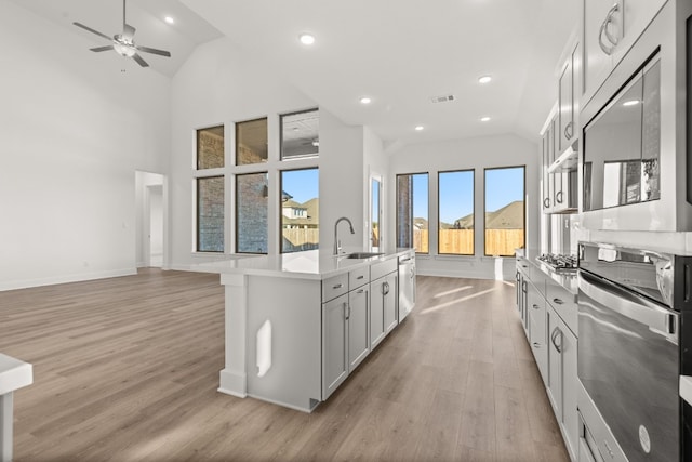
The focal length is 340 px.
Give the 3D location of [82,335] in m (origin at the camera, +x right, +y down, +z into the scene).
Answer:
(-2.71, 1.08, 3.45)

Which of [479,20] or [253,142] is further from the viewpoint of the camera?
[253,142]

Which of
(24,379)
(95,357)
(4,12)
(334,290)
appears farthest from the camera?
(4,12)

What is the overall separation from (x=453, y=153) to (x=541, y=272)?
5.55m

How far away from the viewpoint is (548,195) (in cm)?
427

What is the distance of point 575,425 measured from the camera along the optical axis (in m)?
1.41

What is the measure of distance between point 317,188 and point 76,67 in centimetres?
543

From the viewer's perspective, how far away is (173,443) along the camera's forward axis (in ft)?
5.76

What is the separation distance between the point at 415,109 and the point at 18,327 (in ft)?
19.6

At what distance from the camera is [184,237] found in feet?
28.2

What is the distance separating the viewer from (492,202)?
23.5ft

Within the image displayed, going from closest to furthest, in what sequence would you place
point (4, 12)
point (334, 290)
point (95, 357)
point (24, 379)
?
point (24, 379)
point (334, 290)
point (95, 357)
point (4, 12)

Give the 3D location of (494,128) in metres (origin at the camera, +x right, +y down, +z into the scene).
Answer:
(2.87, -1.98, 6.47)

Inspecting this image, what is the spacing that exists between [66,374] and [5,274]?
199 inches

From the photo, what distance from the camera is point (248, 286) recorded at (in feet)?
7.32

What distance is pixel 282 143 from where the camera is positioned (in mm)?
7645

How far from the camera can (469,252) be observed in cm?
734

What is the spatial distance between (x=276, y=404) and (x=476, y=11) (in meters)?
3.64

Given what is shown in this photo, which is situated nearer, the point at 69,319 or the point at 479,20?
the point at 479,20

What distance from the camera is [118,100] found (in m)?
7.54

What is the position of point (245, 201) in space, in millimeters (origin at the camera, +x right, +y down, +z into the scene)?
(-2428, -709, 8148)

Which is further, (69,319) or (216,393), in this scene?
(69,319)

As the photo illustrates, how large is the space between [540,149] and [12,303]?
9049mm
